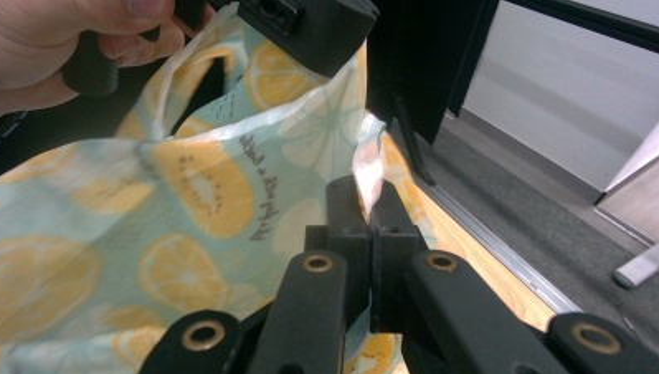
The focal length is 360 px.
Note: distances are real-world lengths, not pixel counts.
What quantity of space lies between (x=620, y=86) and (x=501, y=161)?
51.8 cm

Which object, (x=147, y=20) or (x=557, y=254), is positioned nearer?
(x=147, y=20)

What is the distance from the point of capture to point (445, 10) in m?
1.194

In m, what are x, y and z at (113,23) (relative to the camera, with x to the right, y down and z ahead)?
(-0.073, -0.055, 0.119)

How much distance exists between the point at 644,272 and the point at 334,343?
5.282 feet

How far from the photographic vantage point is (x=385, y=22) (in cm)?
134.4

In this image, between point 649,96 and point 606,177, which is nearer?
point 649,96

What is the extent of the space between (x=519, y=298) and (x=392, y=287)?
1.556ft

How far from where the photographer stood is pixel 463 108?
74.43 inches

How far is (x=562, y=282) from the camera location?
1.227 metres

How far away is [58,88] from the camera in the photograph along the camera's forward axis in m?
0.174

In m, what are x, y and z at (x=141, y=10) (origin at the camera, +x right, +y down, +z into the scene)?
(-0.059, -0.055, 0.110)

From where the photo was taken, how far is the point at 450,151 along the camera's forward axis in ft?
5.653

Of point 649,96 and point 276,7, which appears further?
point 649,96

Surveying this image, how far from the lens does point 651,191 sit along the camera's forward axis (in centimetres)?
158.5

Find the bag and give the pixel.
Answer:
(180, 192)

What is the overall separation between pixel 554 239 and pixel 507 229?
0.554 feet

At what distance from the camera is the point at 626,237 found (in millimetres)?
1385
